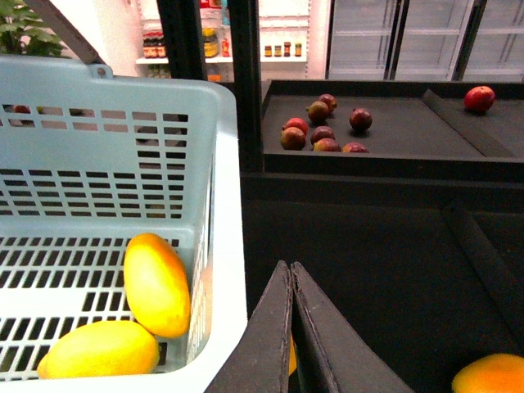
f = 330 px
| the mango or the lemon in front | The lemon. |
| gripper opening for the mango | 5.9 centimeters. |
